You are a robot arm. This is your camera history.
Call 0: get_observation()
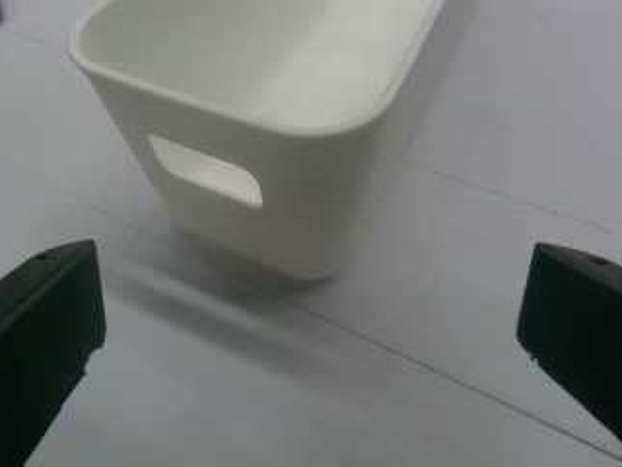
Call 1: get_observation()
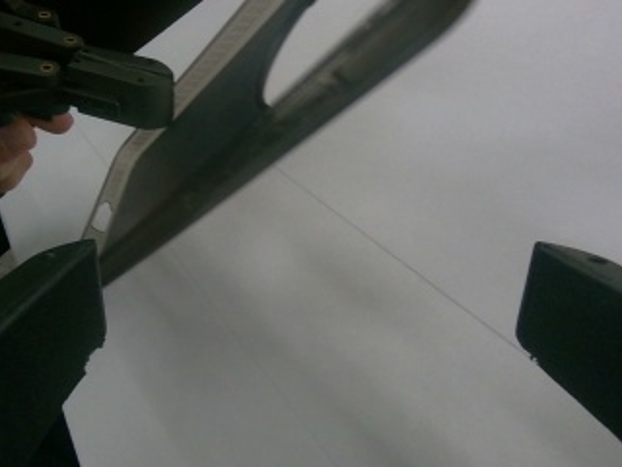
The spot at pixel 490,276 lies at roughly 21.4 cm from the camera.
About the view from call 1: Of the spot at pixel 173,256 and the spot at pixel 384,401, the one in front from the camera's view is the spot at pixel 384,401.
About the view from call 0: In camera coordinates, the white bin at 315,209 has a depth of 12.7 cm.
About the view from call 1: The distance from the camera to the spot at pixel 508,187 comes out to 23.7 cm.
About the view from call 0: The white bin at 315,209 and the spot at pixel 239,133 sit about 3.5 cm from each other.
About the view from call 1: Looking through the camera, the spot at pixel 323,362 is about 21.4 cm away.
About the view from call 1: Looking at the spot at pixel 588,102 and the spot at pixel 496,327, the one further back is the spot at pixel 588,102.
